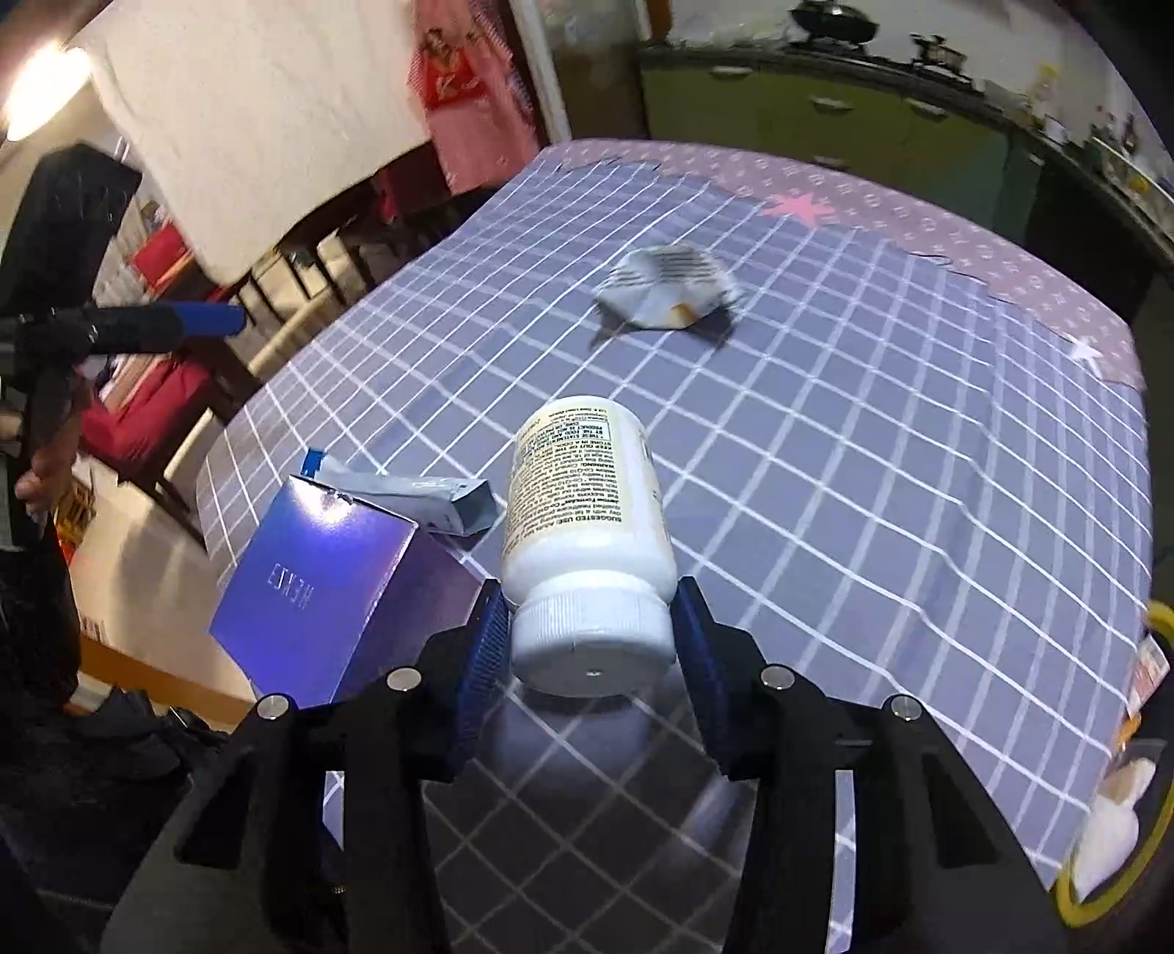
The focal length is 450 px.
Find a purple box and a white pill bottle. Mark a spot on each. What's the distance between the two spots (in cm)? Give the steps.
Purple box: at (323, 580), depth ≈ 12.3 cm
White pill bottle: at (588, 507), depth ≈ 11.2 cm
Offset across the image ≈ 8.6 cm
Depth offset = 12.3 − 11.2 = 1.1 cm
Straight-line distance = √(offset across the image² + depth offset²) = √(8.6² + 1.1²) = 8.7 cm
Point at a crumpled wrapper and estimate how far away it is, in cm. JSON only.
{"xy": [672, 287], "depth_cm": 21.5}
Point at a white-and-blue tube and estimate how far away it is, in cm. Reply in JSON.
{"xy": [412, 492], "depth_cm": 16.9}
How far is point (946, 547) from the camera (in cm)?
13.4
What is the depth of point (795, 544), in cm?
15.3
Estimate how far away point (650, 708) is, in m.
0.134
